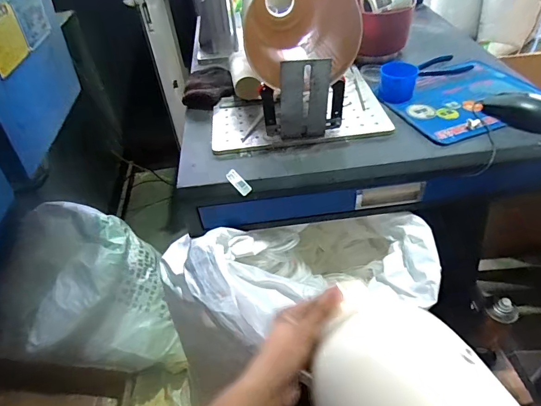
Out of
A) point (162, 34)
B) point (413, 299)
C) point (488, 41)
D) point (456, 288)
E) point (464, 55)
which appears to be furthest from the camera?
point (488, 41)

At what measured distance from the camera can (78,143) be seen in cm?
120.7

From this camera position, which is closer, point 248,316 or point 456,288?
point 248,316

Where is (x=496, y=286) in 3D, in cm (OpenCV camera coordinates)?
(70.4, 25.9, 115.4)

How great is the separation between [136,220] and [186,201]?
3.407ft

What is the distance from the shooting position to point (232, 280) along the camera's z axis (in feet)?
1.599

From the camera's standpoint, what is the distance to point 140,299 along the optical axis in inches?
36.34

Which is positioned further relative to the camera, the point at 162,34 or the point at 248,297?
the point at 162,34

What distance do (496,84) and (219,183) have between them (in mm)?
530

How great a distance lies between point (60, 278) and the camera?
838mm

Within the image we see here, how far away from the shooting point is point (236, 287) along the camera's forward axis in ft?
1.580

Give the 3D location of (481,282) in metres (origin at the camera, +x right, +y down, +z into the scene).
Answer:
(0.673, 0.253, 1.178)

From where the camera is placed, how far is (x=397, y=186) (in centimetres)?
57.5

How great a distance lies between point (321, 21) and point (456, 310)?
2.515 ft

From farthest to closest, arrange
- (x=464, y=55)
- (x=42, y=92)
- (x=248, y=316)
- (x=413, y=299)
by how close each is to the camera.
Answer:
(x=464, y=55) → (x=42, y=92) → (x=413, y=299) → (x=248, y=316)

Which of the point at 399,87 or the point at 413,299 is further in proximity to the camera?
the point at 399,87

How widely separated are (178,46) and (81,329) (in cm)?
105.4

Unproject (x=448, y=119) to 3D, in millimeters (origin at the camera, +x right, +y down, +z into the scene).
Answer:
(292, -137, 606)

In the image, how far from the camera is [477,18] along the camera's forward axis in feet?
7.452

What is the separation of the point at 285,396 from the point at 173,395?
2.233 ft

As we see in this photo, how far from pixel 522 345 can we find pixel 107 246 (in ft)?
4.033

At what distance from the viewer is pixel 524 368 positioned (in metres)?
0.848

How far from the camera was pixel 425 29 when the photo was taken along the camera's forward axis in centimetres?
87.6
